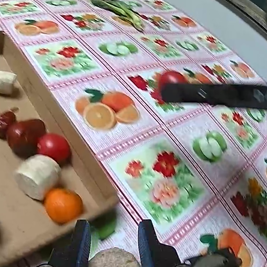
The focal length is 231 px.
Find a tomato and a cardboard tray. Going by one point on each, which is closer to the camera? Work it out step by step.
Tomato: pixel (53, 148), depth ≈ 22.0 cm
Cardboard tray: pixel (49, 101), depth ≈ 24.6 cm
Compare the depths: 22.0 < 24.6
Closer: tomato
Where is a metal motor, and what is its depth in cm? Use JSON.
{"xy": [217, 266], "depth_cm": 17.0}
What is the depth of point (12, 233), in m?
0.183
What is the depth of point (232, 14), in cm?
102.9
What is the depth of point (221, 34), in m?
1.161
